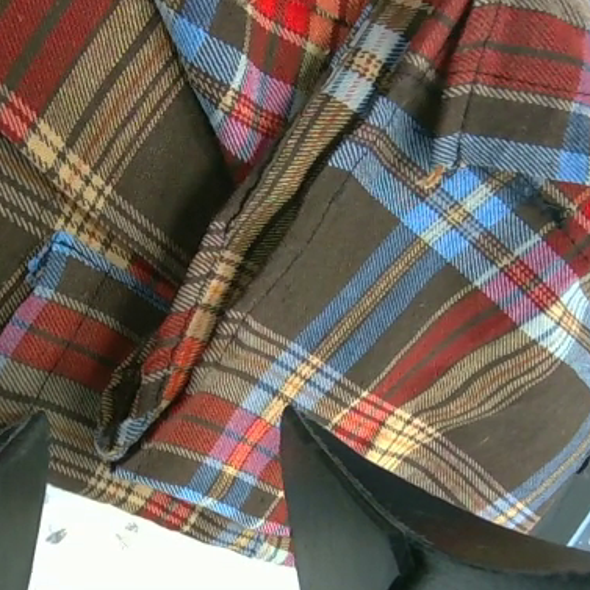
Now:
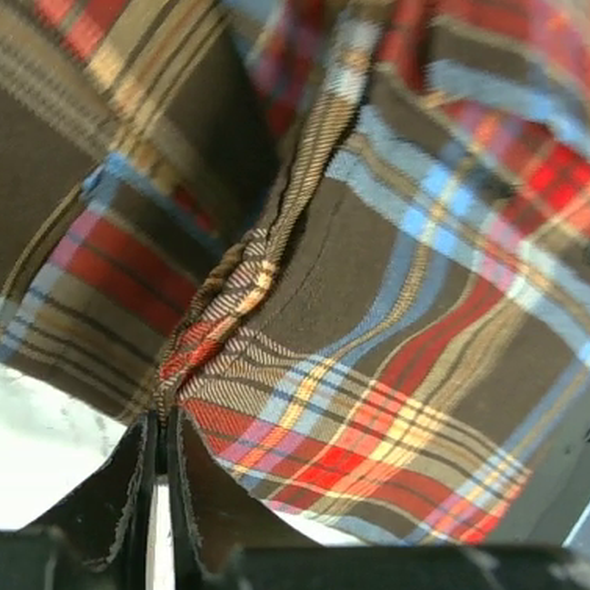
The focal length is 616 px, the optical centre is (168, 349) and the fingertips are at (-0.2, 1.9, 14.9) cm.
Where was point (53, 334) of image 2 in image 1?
[2, 423]
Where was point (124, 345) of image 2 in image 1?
[82, 425]
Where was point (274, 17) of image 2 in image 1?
[240, 75]
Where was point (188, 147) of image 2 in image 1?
[145, 220]
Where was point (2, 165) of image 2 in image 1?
out of view
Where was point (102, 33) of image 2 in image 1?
[37, 113]
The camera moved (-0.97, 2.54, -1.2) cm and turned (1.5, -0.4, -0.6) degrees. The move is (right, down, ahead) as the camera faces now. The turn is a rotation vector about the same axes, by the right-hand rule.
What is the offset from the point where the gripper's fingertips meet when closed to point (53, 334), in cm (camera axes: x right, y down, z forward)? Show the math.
Same point in image 1: (2, 423)
Lens distortion: small
Corrected for the turn = (2, 423) rotated by (-1.5, 0.4, 0.6) degrees = (5, 438)
Shift in y = 438 - 334 = 104 px
Pixels from centre = 438 - 349 = 89 px
Depth = (focal length * move down - pixels from centre * move ahead) / shift = (616 * 2.54 - 89 * (-1.2)) / 104 = (1564.64 - (-106.8)) / 104 = 1671.44 / 104 = 16.1 cm
Right of the camera = (x - centre x) * depth / focal length = (53 - 168) * 16.1 / 616 = -3.0 cm
Down from the camera = (y - centre y) * depth / focal length = (334 - 349) * 16.1 / 616 = -0.4 cm
Offset = (right, down, depth) - fingertips = (-3.0, -0.4, 16.1) - (-0.2, 1.9, 14.9) = (-2.8, -2.3, 1.2) cm
Would closing now pinch that exact spot? no
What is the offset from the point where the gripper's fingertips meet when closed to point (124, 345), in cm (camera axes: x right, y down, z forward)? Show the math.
Same point in image 1: (82, 425)
Lens distortion: small
Corrected for the turn = (82, 425) rotated by (-1.5, 0.4, 0.6) degrees = (85, 440)
Shift in y = 440 - 345 = 95 px
Pixels from centre = 440 - 349 = 91 px
Depth = (focal length * move down - pixels from centre * move ahead) / shift = (616 * 2.54 - 91 * (-1.2)) / 95 = (1564.64 - (-109.2)) / 95 = 1673.84 / 95 = 17.6 cm
Right of the camera = (x - centre x) * depth / focal length = (124 - 168) * 17.6 / 616 = -1.3 cm
Down from the camera = (y - centre y) * depth / focal length = (345 - 349) * 17.6 / 616 = -0.1 cm
Offset = (right, down, depth) - fingertips = (-1.3, -0.1, 17.6) - (-0.2, 1.9, 14.9) = (-1.1, -2.0, 2.7) cm
Would closing now pinch that exact spot? no
